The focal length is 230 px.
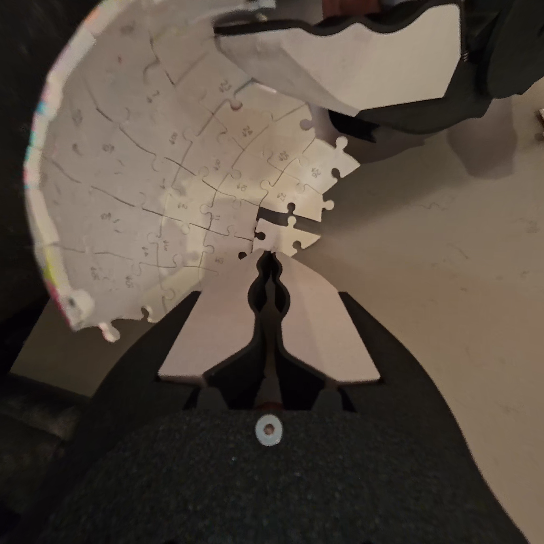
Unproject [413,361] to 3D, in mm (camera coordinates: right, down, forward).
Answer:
(42, 27, 68)

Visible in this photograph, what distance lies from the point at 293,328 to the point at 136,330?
126mm

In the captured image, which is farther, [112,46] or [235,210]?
[235,210]

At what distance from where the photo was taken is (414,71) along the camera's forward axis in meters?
0.087

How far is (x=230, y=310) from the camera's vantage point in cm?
8.5

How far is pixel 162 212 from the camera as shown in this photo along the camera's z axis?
0.369 feet

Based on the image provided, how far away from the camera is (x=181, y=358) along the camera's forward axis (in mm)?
68

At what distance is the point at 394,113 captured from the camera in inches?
3.78

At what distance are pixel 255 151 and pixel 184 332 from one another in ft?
0.331

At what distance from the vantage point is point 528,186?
0.137 metres

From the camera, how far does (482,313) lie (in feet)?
0.421

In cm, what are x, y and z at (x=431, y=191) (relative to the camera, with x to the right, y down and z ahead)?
(10.1, -5.1, 14.4)

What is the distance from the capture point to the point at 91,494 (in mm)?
40

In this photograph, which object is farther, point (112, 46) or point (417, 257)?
point (417, 257)

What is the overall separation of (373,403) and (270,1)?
0.116 metres

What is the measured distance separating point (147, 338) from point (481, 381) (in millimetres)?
165

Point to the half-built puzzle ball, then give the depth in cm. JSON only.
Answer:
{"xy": [147, 176], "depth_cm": 9.9}

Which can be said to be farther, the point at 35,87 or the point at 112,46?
the point at 35,87
